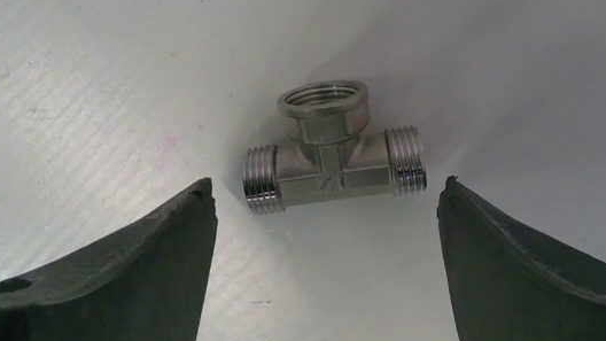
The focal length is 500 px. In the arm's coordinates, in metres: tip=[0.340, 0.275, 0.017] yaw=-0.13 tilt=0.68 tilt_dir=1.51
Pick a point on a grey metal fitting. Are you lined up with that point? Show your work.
Grey metal fitting: pixel (341, 163)
Where the gripper would land if it went straight down: (328, 190)
Offset right in the image ≈ 0.005 m
Offset up in the image ≈ 0.012 m
Image right, in the arm's axes = (cos(yaw), sin(yaw)) = (cos(-0.13), sin(-0.13)) = (0.992, -0.130)
Image up, in the arm's axes = (-sin(yaw), cos(yaw)) = (0.130, 0.992)
Move = offset right * image right + offset up * image up = 0.005 * (0.992, -0.130) + 0.012 * (0.130, 0.992) = (0.007, 0.011) m
New position = tip + move = (0.340, 0.275) + (0.007, 0.011) = (0.347, 0.286) m
Length of the move = sqrt(0.007^2 + 0.011^2) = 0.013 m
Lined up (within 0.02 m)? 0.013 < 0.02, so yes
